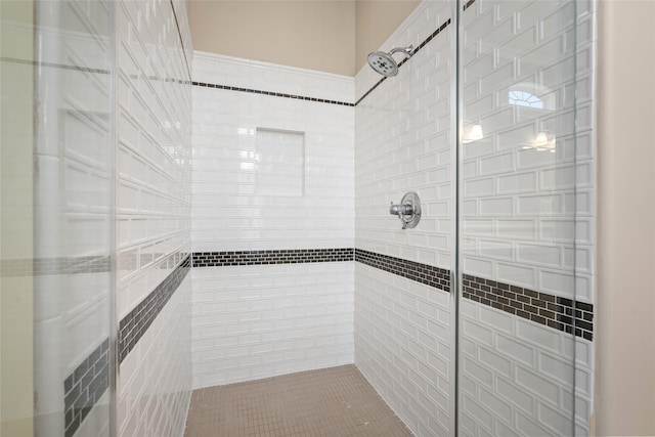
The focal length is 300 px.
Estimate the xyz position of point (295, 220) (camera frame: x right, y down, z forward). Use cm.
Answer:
(-24, 2, 226)

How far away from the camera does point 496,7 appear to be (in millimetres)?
891

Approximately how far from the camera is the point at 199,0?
206 centimetres

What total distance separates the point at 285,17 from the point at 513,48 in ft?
6.30

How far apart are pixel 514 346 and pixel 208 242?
1.84 m

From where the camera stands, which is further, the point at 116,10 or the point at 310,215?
the point at 310,215

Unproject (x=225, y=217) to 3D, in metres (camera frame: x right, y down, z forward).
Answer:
(-0.71, -0.01, 2.11)

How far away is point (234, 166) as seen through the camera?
2.13 meters

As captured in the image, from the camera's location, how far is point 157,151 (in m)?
1.11

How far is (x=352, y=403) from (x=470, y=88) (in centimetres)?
186

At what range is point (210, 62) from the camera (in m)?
2.07

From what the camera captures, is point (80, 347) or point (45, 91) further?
point (80, 347)

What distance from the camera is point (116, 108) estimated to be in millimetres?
678

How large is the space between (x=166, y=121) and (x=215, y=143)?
0.83 meters

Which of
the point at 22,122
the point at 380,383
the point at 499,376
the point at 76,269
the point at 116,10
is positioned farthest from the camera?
the point at 380,383

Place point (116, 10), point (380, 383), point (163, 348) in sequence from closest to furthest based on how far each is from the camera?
point (116, 10)
point (163, 348)
point (380, 383)

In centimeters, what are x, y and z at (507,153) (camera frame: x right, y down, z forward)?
(52, -19, 87)

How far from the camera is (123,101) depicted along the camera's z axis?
751 millimetres

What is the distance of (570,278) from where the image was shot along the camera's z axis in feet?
2.62

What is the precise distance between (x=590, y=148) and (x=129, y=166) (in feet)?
3.96

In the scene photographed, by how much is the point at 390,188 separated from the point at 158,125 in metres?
1.29

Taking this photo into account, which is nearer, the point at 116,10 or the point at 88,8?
the point at 88,8

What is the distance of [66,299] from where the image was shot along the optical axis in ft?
1.53
